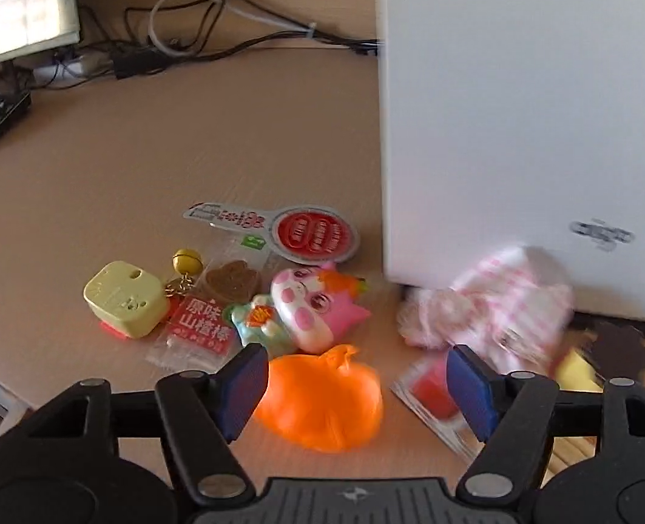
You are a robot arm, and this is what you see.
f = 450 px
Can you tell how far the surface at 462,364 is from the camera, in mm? Close to 109 mm.
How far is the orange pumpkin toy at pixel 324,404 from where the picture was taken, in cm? The depth is 18.9 cm.
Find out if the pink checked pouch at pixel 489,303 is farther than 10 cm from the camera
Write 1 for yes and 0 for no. 1
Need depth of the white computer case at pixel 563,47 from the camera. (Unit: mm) Somewhere near 128 mm.
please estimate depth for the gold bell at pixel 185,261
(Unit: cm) Roughly 29.1 cm from the viewpoint.
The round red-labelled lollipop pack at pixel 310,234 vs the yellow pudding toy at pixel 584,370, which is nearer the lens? Closer: the yellow pudding toy
